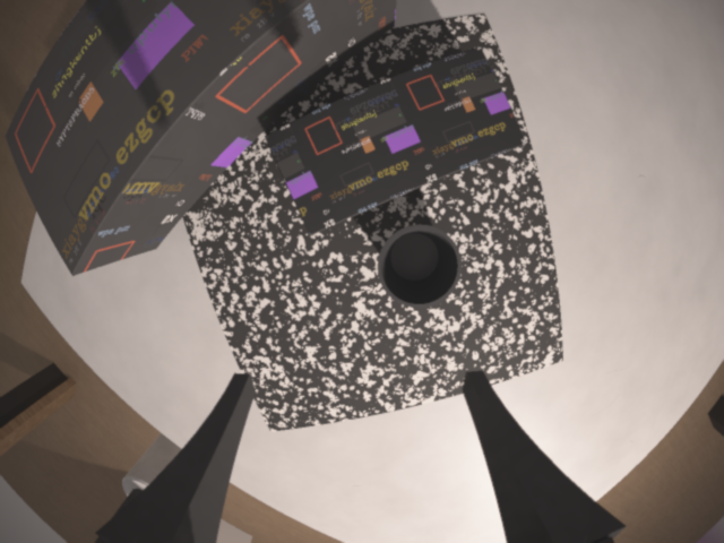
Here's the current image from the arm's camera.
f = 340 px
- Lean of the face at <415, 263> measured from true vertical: 90°
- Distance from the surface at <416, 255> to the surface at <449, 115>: 9.8 centimeters
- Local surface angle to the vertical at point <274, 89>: 0°
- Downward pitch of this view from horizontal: 77°
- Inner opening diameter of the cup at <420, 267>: 4.7 centimeters
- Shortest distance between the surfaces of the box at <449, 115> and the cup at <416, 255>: 1.9 centimeters
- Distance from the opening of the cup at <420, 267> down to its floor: 3.4 centimeters
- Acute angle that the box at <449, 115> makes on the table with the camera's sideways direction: 24°
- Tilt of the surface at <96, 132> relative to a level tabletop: 0°
